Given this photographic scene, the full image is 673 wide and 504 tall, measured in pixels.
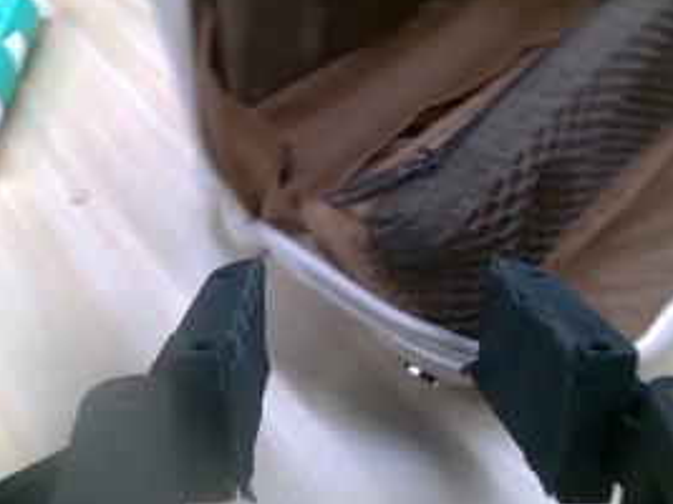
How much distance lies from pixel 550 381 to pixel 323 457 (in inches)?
2.65

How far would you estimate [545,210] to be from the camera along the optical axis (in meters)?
0.14

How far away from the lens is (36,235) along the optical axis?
16.5cm

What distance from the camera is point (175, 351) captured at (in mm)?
72

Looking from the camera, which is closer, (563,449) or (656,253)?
(563,449)

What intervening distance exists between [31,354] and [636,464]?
0.14m

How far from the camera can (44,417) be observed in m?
0.13

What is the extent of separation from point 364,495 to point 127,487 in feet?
0.26

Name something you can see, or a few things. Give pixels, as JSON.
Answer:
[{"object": "mesh pocket", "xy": [573, 107]}]

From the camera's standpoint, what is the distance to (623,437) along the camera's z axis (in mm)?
70

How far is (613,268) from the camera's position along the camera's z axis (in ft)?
0.46

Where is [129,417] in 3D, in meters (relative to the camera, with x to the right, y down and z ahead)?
(-0.024, 0.020, 0.064)

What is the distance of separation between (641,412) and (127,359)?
118 mm

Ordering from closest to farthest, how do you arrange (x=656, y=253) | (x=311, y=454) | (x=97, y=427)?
(x=97, y=427)
(x=311, y=454)
(x=656, y=253)

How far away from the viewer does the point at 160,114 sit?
197mm

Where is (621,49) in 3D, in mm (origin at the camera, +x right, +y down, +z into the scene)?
(73, -52, 142)

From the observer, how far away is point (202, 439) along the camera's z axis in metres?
0.07

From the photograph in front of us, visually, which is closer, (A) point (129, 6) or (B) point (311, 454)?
(B) point (311, 454)
